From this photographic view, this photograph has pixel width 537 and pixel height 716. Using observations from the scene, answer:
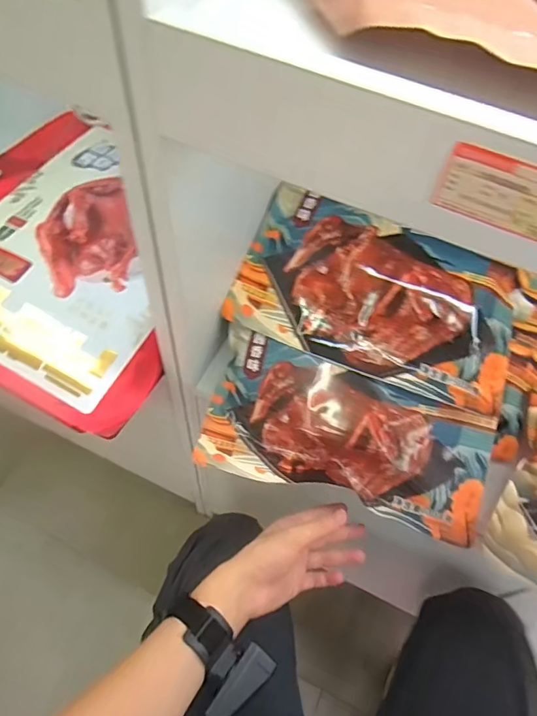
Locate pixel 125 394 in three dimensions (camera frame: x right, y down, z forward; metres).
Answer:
(-0.158, 0.041, 0.549)

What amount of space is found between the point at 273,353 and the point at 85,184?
35.4cm

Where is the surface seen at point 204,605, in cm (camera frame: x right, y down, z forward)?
(-5.7, 21.9, 44.1)

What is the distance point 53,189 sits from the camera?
2.176ft

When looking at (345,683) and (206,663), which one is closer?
(206,663)

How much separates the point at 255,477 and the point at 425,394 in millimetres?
199

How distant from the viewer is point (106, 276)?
59.4cm

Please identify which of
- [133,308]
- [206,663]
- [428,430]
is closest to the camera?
[206,663]

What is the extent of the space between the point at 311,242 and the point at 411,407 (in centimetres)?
20.9

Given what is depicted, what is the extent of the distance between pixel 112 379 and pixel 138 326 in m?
0.066

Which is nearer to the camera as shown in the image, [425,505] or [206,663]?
[206,663]

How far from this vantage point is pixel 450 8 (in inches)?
9.50

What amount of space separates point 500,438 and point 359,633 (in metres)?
0.630

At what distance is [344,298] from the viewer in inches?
21.24

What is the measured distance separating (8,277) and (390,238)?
1.423 ft

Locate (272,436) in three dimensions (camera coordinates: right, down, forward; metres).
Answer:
(0.005, 0.087, 0.555)

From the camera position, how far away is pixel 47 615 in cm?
106.4

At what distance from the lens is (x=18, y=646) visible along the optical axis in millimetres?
1038

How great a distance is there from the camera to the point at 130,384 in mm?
554

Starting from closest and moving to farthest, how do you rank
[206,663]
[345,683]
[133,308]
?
[206,663] < [133,308] < [345,683]

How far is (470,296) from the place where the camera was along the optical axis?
1.641ft

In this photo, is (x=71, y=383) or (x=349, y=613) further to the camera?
(x=349, y=613)

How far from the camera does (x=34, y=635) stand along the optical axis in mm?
1051
